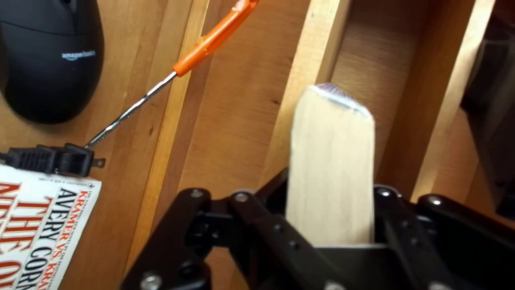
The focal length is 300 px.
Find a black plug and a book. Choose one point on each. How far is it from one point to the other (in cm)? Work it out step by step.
Black plug: pixel (69, 159), depth ≈ 18.7 cm
Book: pixel (47, 200), depth ≈ 18.7 cm
Gap in the image plane ≈ 2.9 cm
Depth gap = 18.7 - 18.7 = 0.0 cm
Straight-line distance = sqrt(gap in the image plane^2 + depth gap^2) = sqrt(2.9^2 + 0.0^2) = 2.9 cm
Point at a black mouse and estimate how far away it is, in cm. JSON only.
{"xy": [52, 35], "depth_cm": 15.7}
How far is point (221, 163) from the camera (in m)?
0.35
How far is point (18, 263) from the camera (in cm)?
18.2
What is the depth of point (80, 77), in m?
0.17
